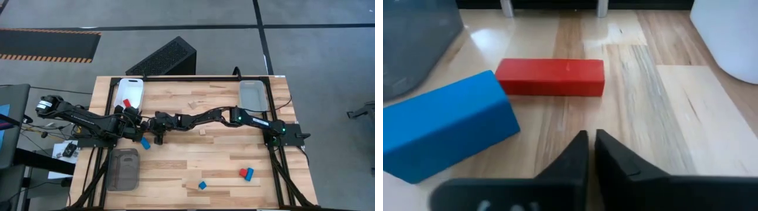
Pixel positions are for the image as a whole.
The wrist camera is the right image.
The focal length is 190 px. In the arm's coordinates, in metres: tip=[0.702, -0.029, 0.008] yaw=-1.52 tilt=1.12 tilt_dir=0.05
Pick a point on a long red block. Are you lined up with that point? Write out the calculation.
Long red block: at (550, 76)
Spot straight below the gripper: (591, 143)
Gap right in the picture ≈ -0.025 m
Gap up in the picture ≈ 0.039 m
Picture right, in the arm's axes = (cos(yaw), sin(yaw)) = (cos(-1.52), sin(-1.52)) = (0.051, -0.999)
Picture up, in the arm's axes = (-sin(yaw), cos(yaw)) = (0.999, 0.051)
Move = gap right × picture right + gap up × picture up = -0.025 × (0.051, -0.999) + 0.039 × (0.999, 0.051) = (0.038, 0.027) m
New position = tip + move = (0.702, -0.029) + (0.038, 0.027) = (0.740, -0.002) m
Length of the move = √(0.038² + 0.027²) = 0.047 m
Lined up (within 0.02 m)? 0.047 ≥ 0.02, so no
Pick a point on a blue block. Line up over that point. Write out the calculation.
Blue block: at (441, 126)
Spot straight below the gripper: (591, 143)
Gap right in the picture ≈ -0.071 m
Gap up in the picture ≈ -0.008 m, after correcting for the viewing angle (in raw pixels, the point is above the landing spot)
Picture right, in the arm's axes = (cos(yaw), sin(yaw)) = (cos(-1.52), sin(-1.52)) = (0.051, -0.999)
Picture up, in the arm's axes = (-sin(yaw), cos(yaw)) = (0.999, 0.051)
Move = gap right × picture right + gap up × picture up = -0.071 × (0.051, -0.999) + (-0.008) × (0.999, 0.051) = (-0.012, 0.071) m
New position = tip + move = (0.702, -0.029) + (-0.012, 0.071) = (0.690, 0.042) m
Length of the move = √((-0.012)² + 0.071²) = 0.072 m
Lined up already (within 0.02 m)? 0.072 ≥ 0.02, so no
